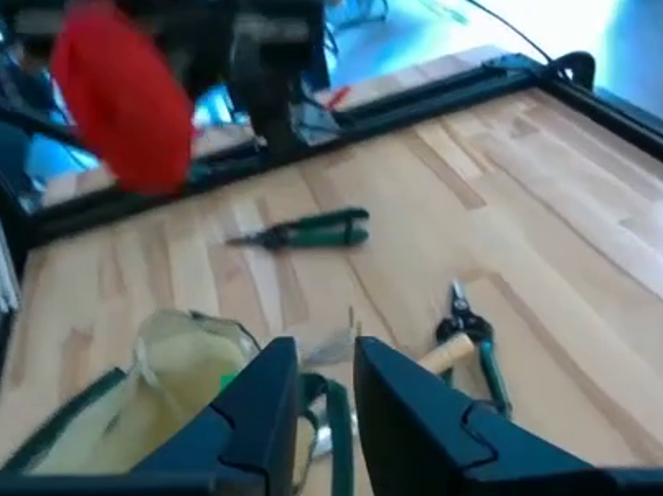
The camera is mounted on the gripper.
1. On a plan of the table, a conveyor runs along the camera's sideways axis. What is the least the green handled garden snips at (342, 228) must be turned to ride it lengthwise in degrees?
7°
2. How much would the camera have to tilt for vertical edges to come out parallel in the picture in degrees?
40°
